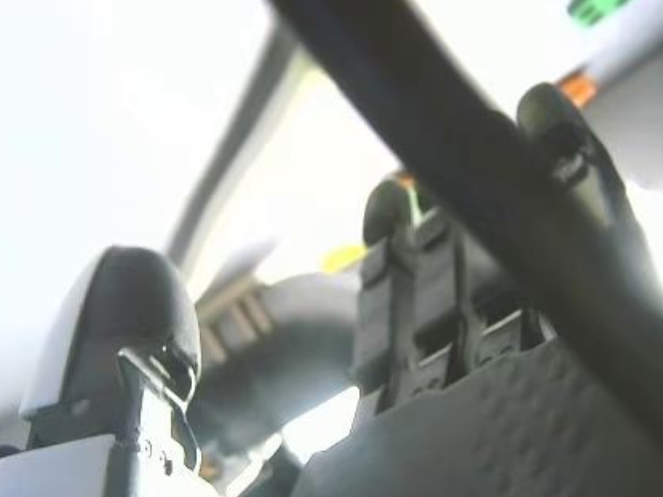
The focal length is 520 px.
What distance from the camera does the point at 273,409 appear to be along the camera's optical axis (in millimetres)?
456

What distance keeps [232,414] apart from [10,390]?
18.1cm

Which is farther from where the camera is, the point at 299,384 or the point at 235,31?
the point at 299,384

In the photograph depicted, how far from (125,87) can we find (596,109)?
0.457m

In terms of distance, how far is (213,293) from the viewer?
46.3 cm

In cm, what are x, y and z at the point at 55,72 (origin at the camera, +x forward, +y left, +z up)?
(18.0, 8.6, 5.5)

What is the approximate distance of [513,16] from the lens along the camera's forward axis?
27.7 cm

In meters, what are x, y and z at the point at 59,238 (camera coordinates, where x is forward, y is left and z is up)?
(0.275, 0.133, 0.004)

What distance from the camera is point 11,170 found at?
21.4 centimetres

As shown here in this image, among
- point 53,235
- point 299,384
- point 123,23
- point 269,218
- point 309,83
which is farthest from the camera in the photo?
point 299,384

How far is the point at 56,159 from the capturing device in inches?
8.61

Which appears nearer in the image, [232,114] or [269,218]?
[232,114]

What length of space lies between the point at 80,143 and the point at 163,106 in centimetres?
3.4

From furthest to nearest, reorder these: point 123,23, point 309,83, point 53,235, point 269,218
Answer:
point 269,218 → point 53,235 → point 309,83 → point 123,23

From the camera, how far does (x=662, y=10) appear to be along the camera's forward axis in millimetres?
376

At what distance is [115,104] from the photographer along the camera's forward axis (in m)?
0.205

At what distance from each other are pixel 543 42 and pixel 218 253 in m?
0.255

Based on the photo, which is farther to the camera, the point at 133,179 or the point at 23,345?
the point at 23,345

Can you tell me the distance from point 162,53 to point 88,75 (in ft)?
0.081

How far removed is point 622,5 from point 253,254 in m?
0.311

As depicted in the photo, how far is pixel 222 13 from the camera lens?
0.187m

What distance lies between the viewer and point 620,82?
0.494 meters

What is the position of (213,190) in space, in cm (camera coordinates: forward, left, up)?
(30.4, 6.5, 3.2)
